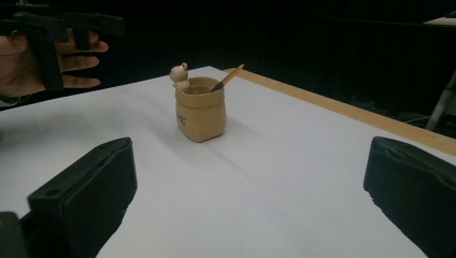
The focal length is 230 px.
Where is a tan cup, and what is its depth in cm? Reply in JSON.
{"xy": [200, 104], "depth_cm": 31.9}
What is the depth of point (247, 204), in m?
0.250
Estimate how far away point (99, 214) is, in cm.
6.5
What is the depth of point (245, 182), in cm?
27.9
